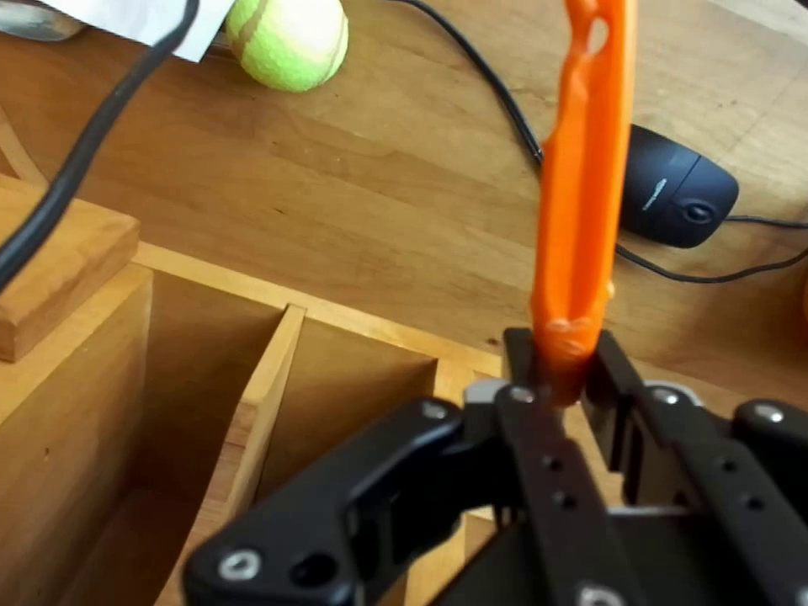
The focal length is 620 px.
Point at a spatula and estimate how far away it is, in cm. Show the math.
Pixel: (582, 211)
Endpoints: (541, 196), (620, 205)
Size in pixels = sqrt((620 - 541)**2 + (205 - 196)**2) = 80 px
Real size ~ 1.7 cm
Distance from the camera = focal length * real size / size in pixels = 620 * 1.7 / 80 = 13.2 cm
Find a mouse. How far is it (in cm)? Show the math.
Pixel: (677, 188)
Endpoints: (652, 241), (690, 150)
Size in pixels = sqrt((690 - 652)**2 + (241 - 150)**2) = 99 px
Real size ~ 6.0 cm
Distance from the camera = focal length * real size / size in pixels = 620 * 6.0 / 99 = 37.6 cm
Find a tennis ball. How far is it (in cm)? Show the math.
Pixel: (289, 42)
Endpoints: (231, 46), (348, 46)
Size in pixels = 348 - 231 = 117 px
Real size ~ 6.0 cm
Distance from the camera = focal length * real size / size in pixels = 620 * 6.0 / 117 = 31.8 cm
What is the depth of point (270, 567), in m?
0.082
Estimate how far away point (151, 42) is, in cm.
31.8
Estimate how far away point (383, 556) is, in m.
0.104
